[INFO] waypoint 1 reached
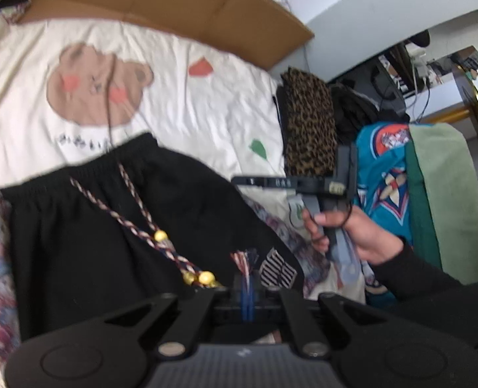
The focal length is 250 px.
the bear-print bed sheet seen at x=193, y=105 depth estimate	48.5 cm
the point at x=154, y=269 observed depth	31.3 cm
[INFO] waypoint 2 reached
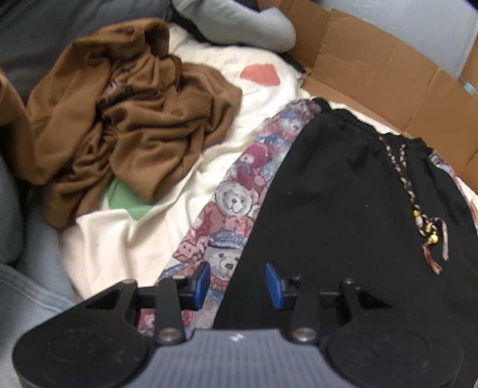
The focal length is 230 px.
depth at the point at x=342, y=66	49.0 cm
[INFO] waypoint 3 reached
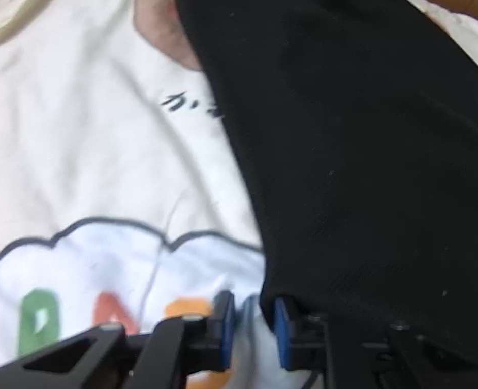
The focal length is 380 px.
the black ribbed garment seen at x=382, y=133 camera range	22.1 cm
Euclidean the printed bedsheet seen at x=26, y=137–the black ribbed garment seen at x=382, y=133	21.1 cm
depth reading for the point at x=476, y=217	20.5 cm
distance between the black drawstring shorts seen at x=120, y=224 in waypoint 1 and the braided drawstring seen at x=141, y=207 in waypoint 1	3.9 cm
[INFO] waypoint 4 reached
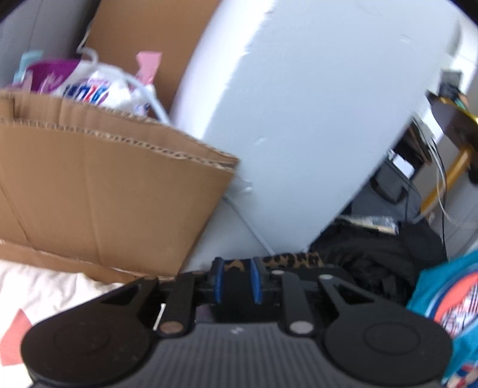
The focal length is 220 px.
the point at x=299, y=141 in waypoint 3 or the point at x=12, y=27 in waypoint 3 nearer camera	The point at x=299, y=141 in waypoint 3
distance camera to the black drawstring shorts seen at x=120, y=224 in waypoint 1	30.7 cm
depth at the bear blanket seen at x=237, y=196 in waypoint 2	23.1 cm
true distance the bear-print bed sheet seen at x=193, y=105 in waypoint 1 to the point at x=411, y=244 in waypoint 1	68.6 cm
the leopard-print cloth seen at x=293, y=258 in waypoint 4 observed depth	29.2 cm
